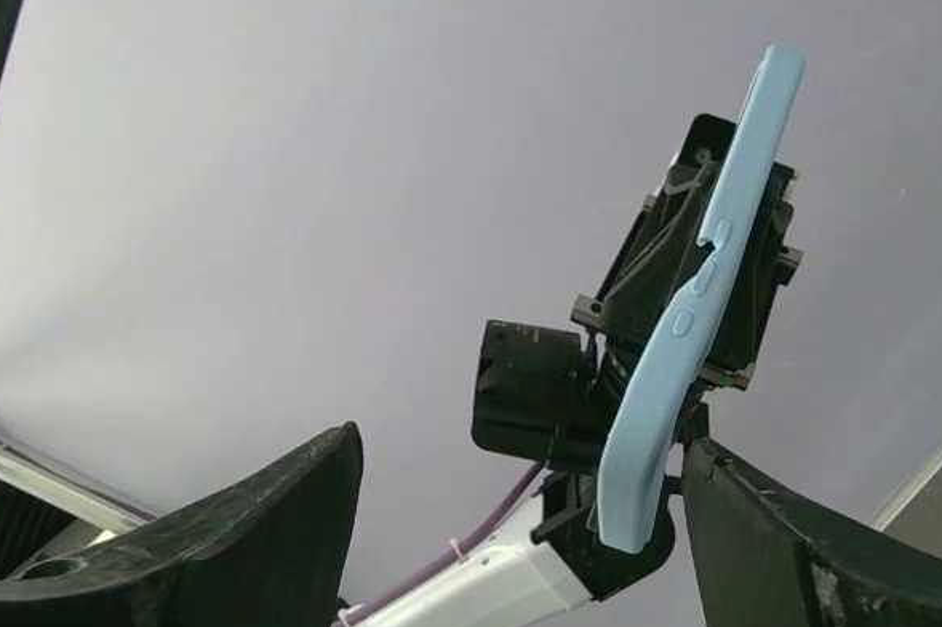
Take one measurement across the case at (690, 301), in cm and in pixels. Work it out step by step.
True span ≈ 15.2 cm
Opposite edges: (608, 546), (776, 48)
Span in pixels = √((776 − 608)² + (546 − 48)²) = 526 px
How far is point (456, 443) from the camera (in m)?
0.741
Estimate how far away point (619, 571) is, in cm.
38.3
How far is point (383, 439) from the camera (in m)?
0.743
